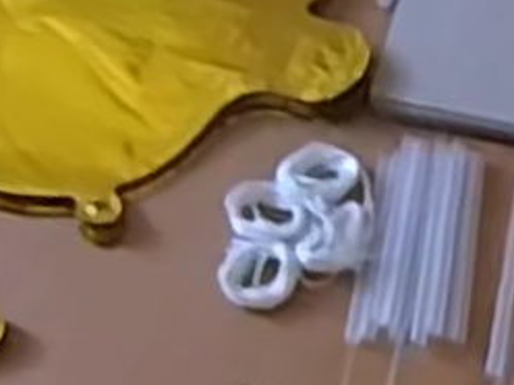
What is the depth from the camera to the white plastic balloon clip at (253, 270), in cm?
50.3
